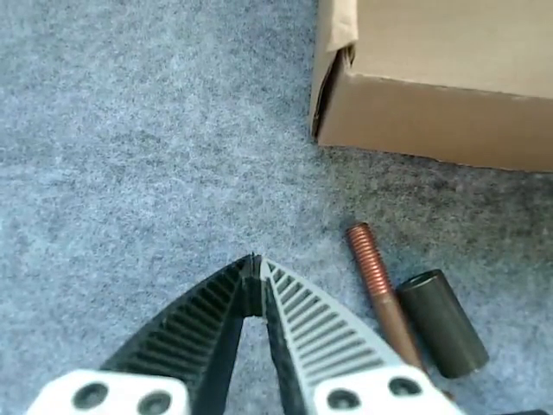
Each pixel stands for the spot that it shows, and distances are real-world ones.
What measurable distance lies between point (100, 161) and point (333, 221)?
0.292 feet

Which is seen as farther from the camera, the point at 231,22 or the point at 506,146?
the point at 231,22

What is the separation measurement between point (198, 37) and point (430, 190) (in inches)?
4.20

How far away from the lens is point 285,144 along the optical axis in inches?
5.81

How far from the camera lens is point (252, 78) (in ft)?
0.50

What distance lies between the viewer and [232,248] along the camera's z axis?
0.14 meters

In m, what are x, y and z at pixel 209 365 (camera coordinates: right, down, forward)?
(-0.013, 0.035, 0.085)

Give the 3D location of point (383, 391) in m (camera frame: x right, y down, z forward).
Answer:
(0.020, 0.034, 0.070)

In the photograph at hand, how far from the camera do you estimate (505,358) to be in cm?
13.8

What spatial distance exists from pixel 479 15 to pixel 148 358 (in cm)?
16.2

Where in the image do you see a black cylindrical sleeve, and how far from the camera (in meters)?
(441,322), 0.128 meters

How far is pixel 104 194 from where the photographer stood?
0.472 ft

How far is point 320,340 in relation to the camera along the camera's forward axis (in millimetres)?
89

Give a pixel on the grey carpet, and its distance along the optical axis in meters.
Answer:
(130, 130), 0.148 meters

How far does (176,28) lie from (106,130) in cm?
4.9

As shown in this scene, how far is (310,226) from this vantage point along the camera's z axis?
0.470 feet

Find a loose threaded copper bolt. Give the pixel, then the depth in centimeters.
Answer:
(380, 290), 13.5 centimeters

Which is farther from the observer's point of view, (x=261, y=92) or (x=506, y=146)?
(x=261, y=92)

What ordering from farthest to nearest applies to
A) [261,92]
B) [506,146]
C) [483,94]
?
[261,92], [506,146], [483,94]

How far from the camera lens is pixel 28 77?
15.1 cm
